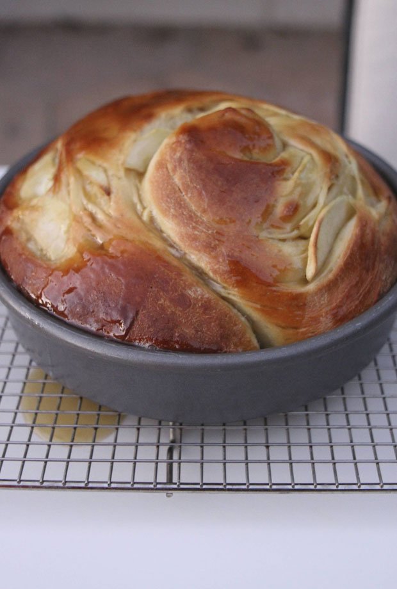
### please estimate depth for the honey puddle
about 22.5 in

